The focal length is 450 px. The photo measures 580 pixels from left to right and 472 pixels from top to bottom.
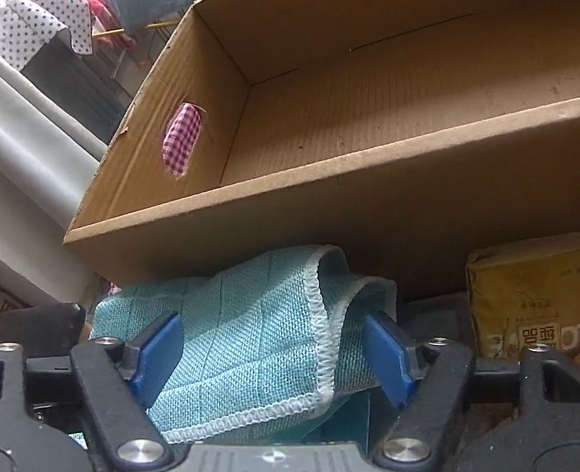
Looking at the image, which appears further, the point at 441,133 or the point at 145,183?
the point at 145,183

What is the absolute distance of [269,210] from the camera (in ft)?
0.620

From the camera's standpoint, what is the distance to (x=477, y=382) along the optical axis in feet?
0.281

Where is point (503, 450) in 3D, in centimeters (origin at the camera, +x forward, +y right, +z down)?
(5.5, 3.1, 3.1)

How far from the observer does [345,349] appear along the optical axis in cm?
16.5

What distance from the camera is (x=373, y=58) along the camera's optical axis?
39.0 centimetres

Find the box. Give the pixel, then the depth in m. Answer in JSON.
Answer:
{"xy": [431, 88], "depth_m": 0.331}

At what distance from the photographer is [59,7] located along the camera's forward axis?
130.3 centimetres

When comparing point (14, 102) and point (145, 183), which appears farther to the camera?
point (14, 102)

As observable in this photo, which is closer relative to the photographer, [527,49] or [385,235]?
[385,235]

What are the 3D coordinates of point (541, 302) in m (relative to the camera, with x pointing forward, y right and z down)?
(0.160, 0.100, 0.027)

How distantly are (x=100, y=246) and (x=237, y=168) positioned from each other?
0.594 feet

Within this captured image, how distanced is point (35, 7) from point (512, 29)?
4.782 ft

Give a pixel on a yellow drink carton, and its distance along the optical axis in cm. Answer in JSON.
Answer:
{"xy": [531, 289], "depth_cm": 16.2}

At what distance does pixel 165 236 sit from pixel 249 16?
10.88 inches

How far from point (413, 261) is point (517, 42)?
0.234 m

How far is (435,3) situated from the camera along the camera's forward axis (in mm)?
354

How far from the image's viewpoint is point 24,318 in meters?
0.574

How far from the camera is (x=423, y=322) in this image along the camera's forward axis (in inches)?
8.77
